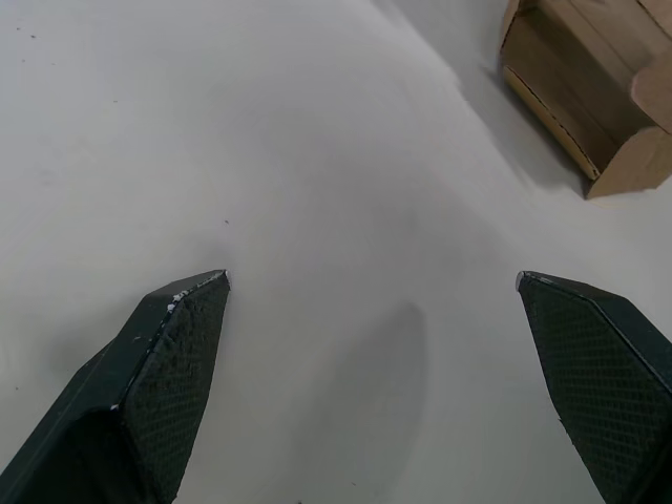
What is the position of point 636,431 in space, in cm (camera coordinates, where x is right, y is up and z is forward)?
(4.4, -2.7, 6.0)

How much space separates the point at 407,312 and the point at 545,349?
0.041 metres

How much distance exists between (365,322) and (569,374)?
54 millimetres

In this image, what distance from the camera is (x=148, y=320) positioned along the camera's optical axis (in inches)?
2.62

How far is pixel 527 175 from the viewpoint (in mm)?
165

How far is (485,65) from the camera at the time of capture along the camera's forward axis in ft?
0.610

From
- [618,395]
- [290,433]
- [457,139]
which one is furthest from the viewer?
[457,139]

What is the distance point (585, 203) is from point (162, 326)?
168 millimetres

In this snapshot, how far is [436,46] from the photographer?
0.182 meters

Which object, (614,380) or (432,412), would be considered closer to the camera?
(614,380)

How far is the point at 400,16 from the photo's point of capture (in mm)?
184

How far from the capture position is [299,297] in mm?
115

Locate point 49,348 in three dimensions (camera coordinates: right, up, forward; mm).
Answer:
(-68, -23, 95)

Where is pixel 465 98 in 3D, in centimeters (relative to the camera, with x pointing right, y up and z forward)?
(5.4, 6.4, 17.4)

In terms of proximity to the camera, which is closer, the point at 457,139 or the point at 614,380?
the point at 614,380

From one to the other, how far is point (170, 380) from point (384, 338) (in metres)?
0.064

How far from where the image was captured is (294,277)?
0.116 metres

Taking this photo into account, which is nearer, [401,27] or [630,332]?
[630,332]

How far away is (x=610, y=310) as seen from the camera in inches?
2.73

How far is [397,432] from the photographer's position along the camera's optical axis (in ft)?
0.358

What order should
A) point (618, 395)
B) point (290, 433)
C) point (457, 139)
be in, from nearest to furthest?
point (618, 395)
point (290, 433)
point (457, 139)

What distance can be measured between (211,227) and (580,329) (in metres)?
0.091

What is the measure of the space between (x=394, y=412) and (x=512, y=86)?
0.146 m
